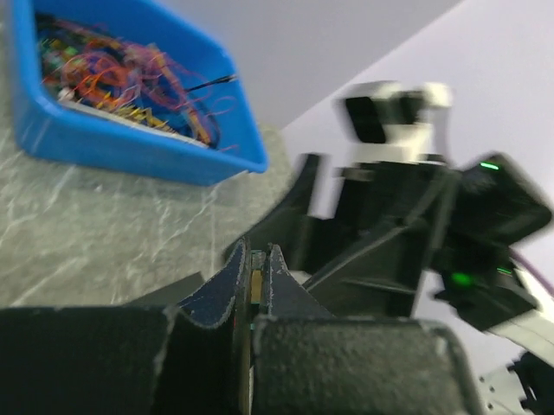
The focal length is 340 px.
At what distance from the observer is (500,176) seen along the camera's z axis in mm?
240

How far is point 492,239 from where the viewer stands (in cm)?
25.6

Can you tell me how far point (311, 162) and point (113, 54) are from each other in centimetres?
43.6

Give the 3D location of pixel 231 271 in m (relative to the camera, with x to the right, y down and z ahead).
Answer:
(-0.014, 0.019, 0.106)

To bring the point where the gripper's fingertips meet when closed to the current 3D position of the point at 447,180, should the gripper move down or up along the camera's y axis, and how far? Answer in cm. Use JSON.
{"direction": "up", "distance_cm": 3.5}

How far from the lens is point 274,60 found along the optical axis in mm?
783

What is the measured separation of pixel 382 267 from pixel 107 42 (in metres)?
0.561

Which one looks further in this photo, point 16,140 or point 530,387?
point 530,387

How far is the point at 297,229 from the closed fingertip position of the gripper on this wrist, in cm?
11.9

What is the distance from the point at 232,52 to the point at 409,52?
461 millimetres

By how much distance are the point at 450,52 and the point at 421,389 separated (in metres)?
0.956

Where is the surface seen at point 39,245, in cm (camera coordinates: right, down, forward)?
(-27.1, 4.1, 38.5)

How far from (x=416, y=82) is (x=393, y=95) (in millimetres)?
712

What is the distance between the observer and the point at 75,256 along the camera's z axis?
0.411 m

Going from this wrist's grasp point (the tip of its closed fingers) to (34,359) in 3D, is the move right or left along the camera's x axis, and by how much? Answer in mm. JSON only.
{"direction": "left", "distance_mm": 16}

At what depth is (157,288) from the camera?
0.480m

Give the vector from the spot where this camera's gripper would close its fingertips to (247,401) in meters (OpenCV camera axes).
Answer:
(-0.001, 0.027, -0.071)

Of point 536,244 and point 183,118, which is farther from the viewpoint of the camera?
point 536,244

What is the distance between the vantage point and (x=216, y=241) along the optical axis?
0.618m

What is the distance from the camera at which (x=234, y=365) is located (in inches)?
2.30

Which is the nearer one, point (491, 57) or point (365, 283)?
point (365, 283)

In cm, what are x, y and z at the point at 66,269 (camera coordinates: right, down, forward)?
(-24.7, 7.0, 39.6)

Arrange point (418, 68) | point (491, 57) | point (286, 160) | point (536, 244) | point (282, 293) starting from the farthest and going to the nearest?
1. point (286, 160)
2. point (418, 68)
3. point (491, 57)
4. point (536, 244)
5. point (282, 293)

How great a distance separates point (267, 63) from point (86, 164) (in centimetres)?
48.8

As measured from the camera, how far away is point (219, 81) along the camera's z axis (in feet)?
2.210

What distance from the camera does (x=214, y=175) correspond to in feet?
1.988

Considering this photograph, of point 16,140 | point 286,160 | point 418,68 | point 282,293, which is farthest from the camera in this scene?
point 286,160
